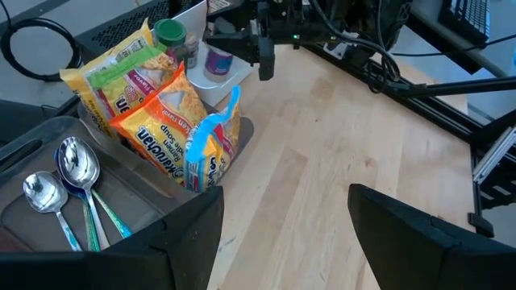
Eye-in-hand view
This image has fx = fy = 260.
In the approach direction, what's the distance between the fingertips and the snack packet at (212, 141)? Answer in a sentence. -> In the pointing direction, the distance still to close between the jaws and the snack packet at (212, 141) is 19.2 centimeters.
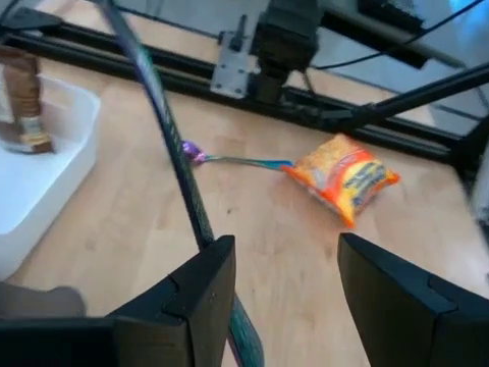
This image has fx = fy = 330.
In the approach direction, what's the distance between the fingertips and the snack bag at (342, 173)? Answer in a sentence. -> In the pointing direction, the distance still to close between the jaws and the snack bag at (342, 173) is 31.8 centimeters.
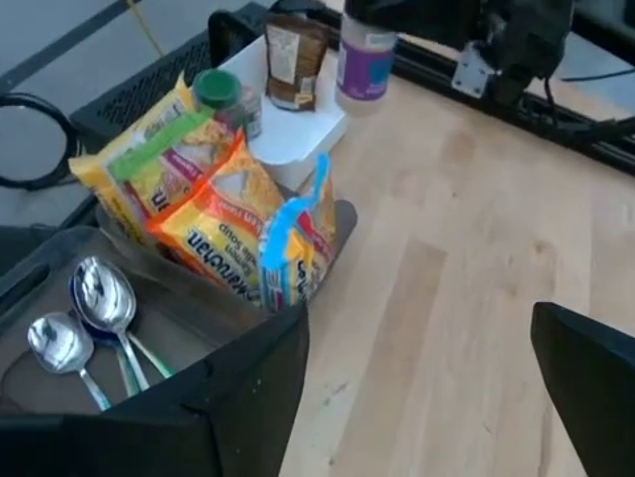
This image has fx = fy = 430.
In the approach direction, what's the distance between the fingertips and the silver spoon at (58, 338)? Answer in a sentence. -> In the pointing direction, the distance still to close between the jaws and the silver spoon at (58, 338) is 20.1 centimeters.
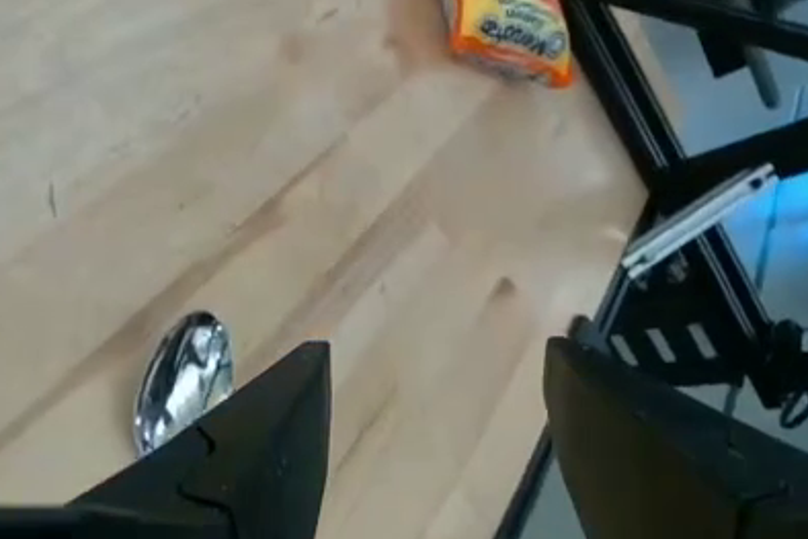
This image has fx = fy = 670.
In the approach direction, what's the distance between the fingertips and the metal spoon at (187, 382)? Answer in a sentence. -> In the pointing direction, the distance still to close between the jaws and the metal spoon at (187, 382) is 12.3 centimeters.
